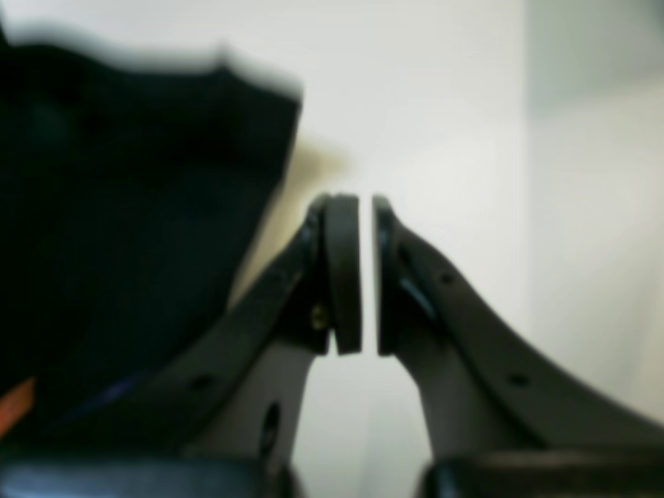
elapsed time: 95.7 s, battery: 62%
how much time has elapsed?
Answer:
95.7 s
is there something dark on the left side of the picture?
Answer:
yes, there's a big dark shape on the left.
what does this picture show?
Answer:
a blurry view of a black gripper over a pale surface, next to a large dark shape on the left.
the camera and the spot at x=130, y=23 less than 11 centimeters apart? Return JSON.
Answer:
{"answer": false}
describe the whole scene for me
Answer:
a black two-fingered gripper reaches in from the bottom, over a pale, whitish surface. a large dark, blurry shape that might be fabric fills much of the left side, with a bit of orange near the lower left edge. the top right corner is a greyish green, and the whole view is quite out of focus.
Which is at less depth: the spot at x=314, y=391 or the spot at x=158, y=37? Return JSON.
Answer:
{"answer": "spot at x=314, y=391"}
